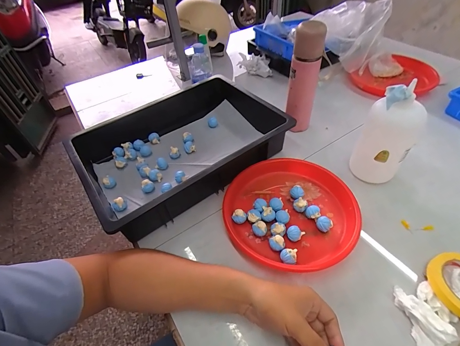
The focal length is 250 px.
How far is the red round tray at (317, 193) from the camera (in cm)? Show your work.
Endpoints: (222, 215), (361, 215)
Physical span ≈ 28.1 cm
Span in the image = 361 - 222 = 139 px
Distance = focal length × physical span / span in the image = 250 × 28.1 / 139 = 50.5 cm
